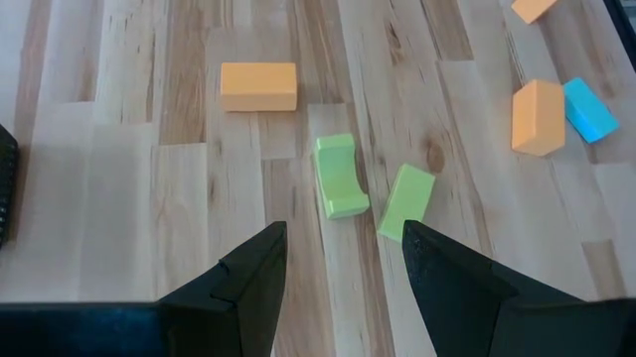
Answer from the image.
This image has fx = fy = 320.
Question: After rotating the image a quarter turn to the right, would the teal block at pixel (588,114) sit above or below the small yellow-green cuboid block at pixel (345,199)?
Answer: below

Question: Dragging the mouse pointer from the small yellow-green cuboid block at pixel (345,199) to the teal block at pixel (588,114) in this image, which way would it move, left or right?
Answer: right

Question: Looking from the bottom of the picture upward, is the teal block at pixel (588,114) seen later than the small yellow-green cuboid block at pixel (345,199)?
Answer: yes

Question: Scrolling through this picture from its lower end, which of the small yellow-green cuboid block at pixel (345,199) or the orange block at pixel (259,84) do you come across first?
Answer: the small yellow-green cuboid block

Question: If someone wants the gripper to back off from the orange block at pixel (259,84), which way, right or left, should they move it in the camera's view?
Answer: right

